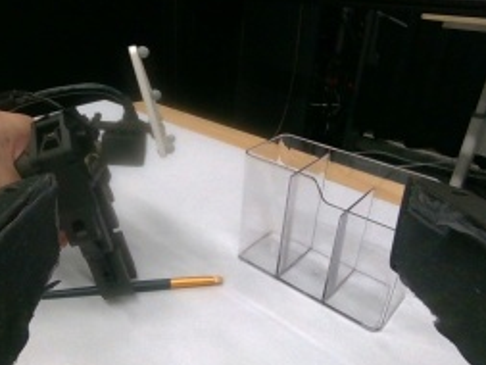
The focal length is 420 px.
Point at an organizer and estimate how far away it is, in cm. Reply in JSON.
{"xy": [304, 173], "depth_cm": 29.6}
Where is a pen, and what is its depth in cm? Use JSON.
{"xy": [185, 281], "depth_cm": 33.5}
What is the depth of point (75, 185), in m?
0.26
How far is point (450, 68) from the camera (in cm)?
186.3
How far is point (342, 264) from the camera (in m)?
0.30
